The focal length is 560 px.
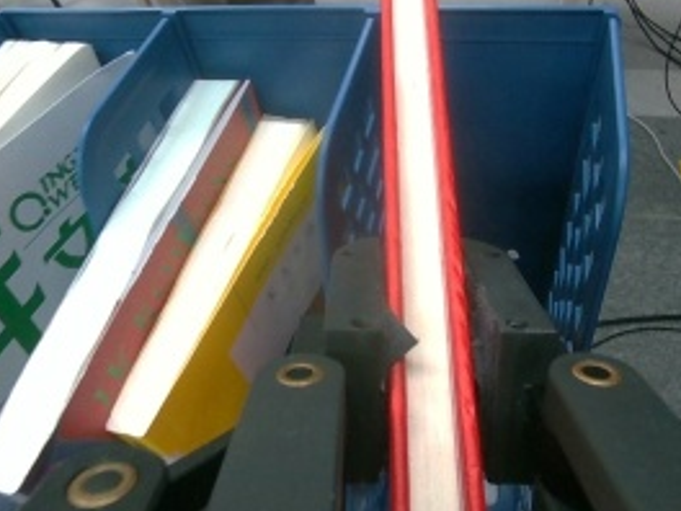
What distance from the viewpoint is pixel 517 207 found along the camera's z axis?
10.41 inches

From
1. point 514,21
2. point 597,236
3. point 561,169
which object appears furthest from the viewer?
point 561,169

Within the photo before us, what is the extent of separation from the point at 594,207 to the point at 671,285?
1.10 meters

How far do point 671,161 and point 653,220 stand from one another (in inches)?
7.82

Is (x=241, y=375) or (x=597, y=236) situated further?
(x=241, y=375)

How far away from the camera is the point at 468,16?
194 mm

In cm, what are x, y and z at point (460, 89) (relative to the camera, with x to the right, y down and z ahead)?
(4.8, -6.6, 22.1)

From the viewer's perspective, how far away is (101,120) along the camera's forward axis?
191 millimetres

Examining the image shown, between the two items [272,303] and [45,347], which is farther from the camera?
[272,303]

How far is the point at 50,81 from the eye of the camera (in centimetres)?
22.6

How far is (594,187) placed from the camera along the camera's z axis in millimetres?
181

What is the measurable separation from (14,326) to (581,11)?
0.780 feet

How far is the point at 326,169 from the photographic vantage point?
16.5cm

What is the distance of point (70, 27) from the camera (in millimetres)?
240

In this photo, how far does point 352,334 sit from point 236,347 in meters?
0.14

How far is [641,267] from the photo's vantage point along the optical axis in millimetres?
1142

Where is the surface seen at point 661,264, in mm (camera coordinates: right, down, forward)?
(671, 19, 1138)

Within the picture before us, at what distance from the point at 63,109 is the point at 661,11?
1.63 metres

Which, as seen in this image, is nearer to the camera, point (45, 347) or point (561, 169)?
point (45, 347)

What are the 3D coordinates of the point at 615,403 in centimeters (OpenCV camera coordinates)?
(3.1, 1.7, 6.3)

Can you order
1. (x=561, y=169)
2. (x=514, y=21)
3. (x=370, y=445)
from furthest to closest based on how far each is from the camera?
(x=561, y=169) > (x=514, y=21) > (x=370, y=445)

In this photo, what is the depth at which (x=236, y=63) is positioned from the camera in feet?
0.76

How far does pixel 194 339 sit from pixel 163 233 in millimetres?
37
